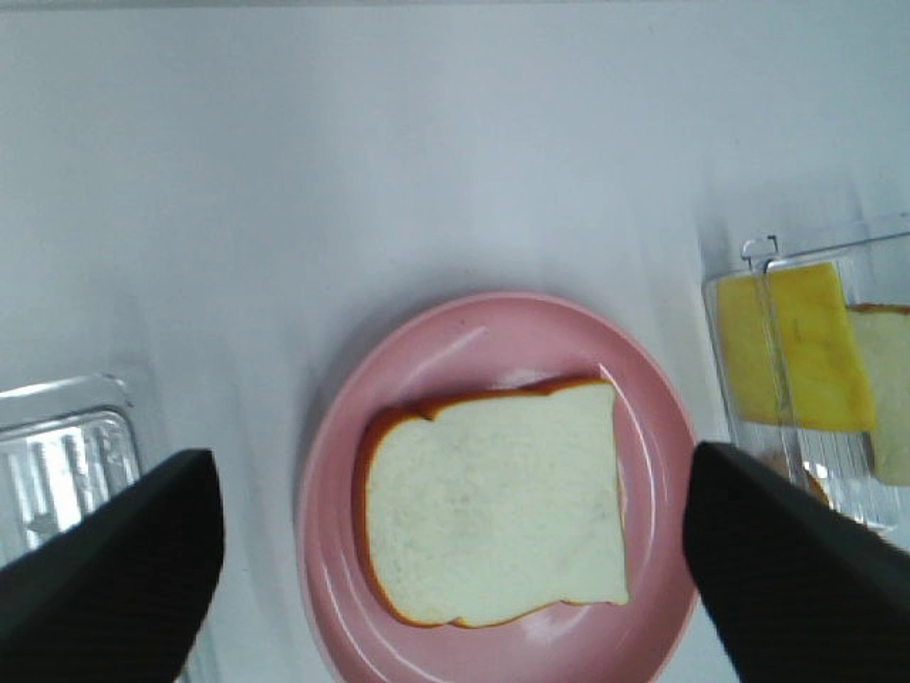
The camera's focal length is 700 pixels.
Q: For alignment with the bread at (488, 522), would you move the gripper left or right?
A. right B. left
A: A.
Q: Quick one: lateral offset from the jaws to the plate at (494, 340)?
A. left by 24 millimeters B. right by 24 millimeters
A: B.
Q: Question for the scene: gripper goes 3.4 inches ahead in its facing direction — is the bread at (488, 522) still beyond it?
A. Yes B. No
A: A.
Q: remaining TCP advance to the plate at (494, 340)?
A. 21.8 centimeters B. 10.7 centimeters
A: A.
